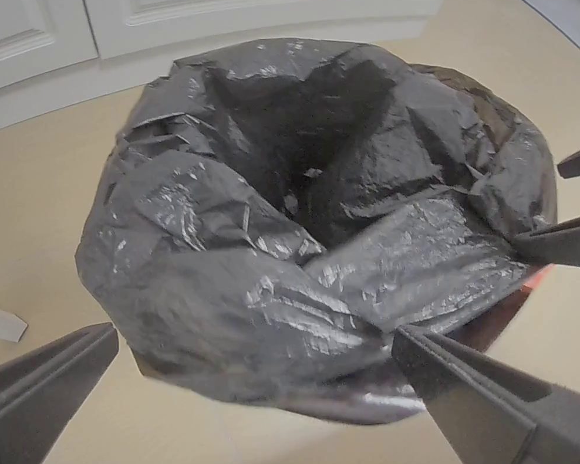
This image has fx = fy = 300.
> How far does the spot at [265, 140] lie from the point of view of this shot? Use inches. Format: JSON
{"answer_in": 9.3}
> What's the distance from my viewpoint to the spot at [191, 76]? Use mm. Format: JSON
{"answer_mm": 163}
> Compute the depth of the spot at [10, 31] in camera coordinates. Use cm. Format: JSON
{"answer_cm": 23.7}
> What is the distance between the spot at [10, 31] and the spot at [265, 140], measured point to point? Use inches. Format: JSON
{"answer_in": 15.2}
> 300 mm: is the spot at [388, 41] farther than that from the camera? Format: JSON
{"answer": true}
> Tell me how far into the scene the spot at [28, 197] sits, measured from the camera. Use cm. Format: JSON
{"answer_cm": 33.6}
